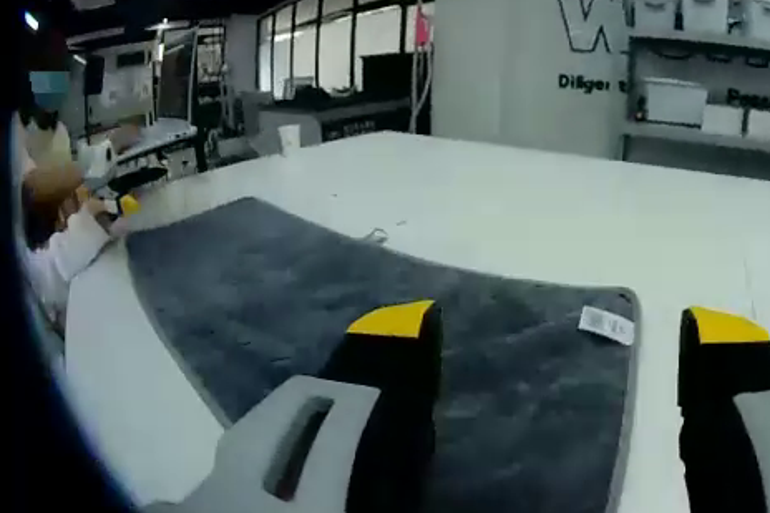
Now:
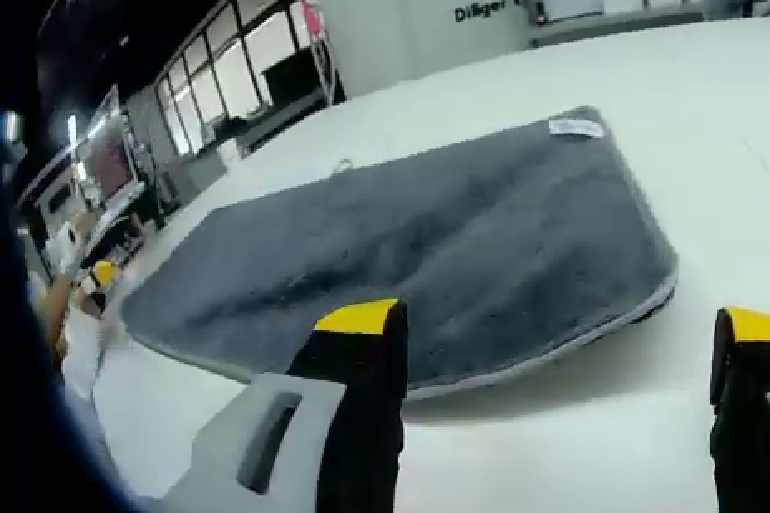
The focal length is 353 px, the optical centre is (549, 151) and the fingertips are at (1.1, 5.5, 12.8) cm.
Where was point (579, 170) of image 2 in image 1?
[588, 380]
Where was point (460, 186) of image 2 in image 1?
[464, 339]
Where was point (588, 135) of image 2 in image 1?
[615, 339]
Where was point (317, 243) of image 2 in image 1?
[317, 319]
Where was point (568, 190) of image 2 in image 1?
[566, 404]
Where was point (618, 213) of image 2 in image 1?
[597, 452]
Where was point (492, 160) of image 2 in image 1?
[511, 325]
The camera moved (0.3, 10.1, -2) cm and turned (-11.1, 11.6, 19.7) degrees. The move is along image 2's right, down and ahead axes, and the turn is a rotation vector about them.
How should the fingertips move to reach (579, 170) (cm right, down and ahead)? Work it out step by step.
In image 1: (588, 380)
Lens distortion: too large to triangulate
Depth ≈ 27.4 cm
Right of the camera = (x − centre x) × depth ÷ focal length = (579 − 549) × 27.4 ÷ 353 = 2.3 cm
Down from the camera = (y − centre y) × depth ÷ focal length = (170 − 151) × 27.4 ÷ 353 = 1.5 cm
From the fingertips = (right, down, depth) − fingertips = (2.3, 1.5, 27.4) − (1.1, 5.5, 12.8) = (1.2, -4.0, 14.6) cm
If I closed now, would that point be between the fingertips? no
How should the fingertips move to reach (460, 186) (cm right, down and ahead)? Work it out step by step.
In image 1: (464, 339)
Lens distortion: too large to triangulate
Depth ≈ 28.6 cm
Right of the camera ≈ -7.4 cm
Down from the camera ≈ 2.9 cm
From the fingertips = (right, down, depth) − fingertips = (-7.4, 2.9, 28.6) − (1.1, 5.5, 12.8) = (-8.5, -2.6, 15.8) cm
If I closed now, would that point be between the fingertips? no
